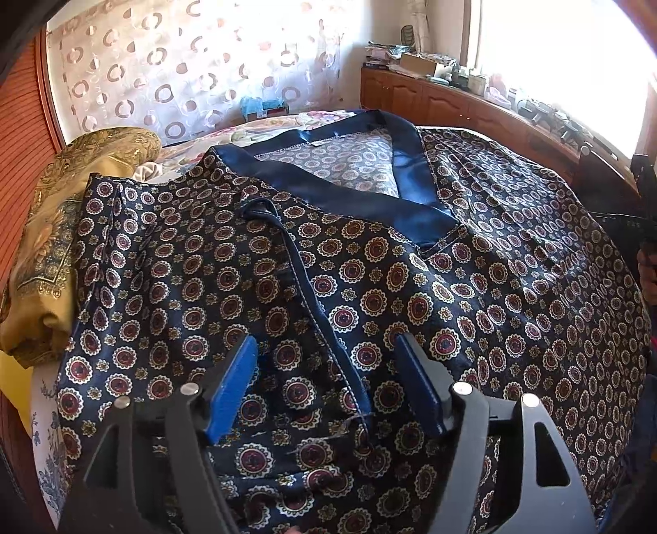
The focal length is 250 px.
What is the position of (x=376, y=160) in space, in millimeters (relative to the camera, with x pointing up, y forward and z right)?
(126, 258, 56)

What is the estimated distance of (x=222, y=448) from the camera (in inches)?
3.33

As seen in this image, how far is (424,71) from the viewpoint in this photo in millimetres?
1191

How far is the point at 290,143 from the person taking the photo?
285 mm

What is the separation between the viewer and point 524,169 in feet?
0.88

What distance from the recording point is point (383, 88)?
154.9cm

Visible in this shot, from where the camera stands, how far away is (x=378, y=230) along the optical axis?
0.16 metres

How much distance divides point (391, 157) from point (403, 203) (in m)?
0.12

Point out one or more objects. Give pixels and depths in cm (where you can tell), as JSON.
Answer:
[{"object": "gold patterned pillow", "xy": [61, 230]}, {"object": "stitched blue strap", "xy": [303, 279], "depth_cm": 14.1}, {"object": "wooden cabinet", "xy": [452, 102], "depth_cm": 110.8}]

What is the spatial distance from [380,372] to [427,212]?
0.12 metres

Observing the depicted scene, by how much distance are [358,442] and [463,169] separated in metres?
0.29

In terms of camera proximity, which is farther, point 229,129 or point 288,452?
point 229,129

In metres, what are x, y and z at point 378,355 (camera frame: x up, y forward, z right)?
(-0.042, 0.125, 0.027)

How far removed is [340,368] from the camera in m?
0.11

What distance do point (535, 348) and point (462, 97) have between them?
60.62 inches

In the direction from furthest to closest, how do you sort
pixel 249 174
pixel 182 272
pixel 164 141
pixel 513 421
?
pixel 164 141 > pixel 249 174 > pixel 182 272 > pixel 513 421

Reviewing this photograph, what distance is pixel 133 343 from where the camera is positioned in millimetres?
117

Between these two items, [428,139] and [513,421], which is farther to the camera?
[428,139]
